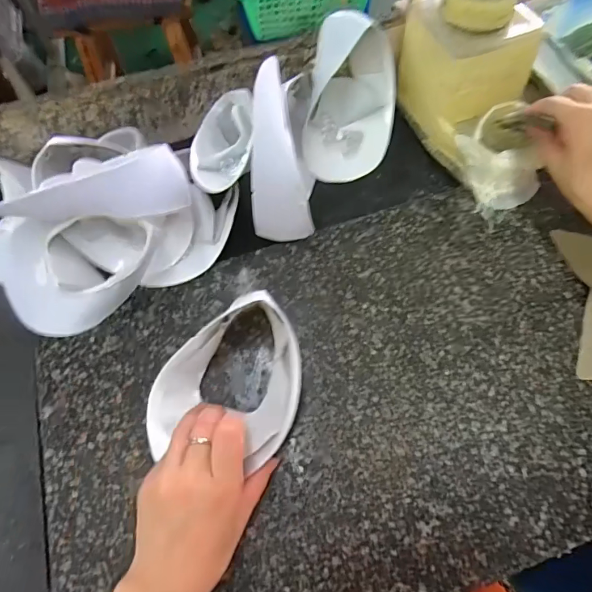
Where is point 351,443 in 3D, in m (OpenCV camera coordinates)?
(0.049, 0.130, 0.378)

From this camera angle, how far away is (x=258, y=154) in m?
0.382

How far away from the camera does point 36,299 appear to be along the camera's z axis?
0.424 metres

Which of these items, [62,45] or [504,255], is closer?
[504,255]

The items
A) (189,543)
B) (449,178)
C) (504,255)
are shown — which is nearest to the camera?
(189,543)

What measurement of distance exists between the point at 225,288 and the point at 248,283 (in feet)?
0.079

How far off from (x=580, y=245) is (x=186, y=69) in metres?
0.461

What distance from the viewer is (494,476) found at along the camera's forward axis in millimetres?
364

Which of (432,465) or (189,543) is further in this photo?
(432,465)

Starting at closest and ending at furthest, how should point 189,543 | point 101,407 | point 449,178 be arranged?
point 189,543, point 101,407, point 449,178

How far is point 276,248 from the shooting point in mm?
460

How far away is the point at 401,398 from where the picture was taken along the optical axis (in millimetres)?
393

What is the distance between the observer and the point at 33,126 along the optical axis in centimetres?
47.0

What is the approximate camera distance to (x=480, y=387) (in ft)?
1.295

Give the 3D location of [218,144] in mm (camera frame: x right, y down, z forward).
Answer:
(-83, -162, 460)

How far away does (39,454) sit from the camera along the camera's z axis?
0.384 meters

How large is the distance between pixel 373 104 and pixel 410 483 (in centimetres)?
41.9

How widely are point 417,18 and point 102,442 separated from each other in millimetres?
527

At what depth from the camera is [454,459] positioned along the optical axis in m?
0.370

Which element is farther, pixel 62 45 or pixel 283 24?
pixel 62 45

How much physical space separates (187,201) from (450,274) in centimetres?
27.4

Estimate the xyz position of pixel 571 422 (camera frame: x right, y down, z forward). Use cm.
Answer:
(24.2, 11.1, 37.8)

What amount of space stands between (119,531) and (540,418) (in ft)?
1.227
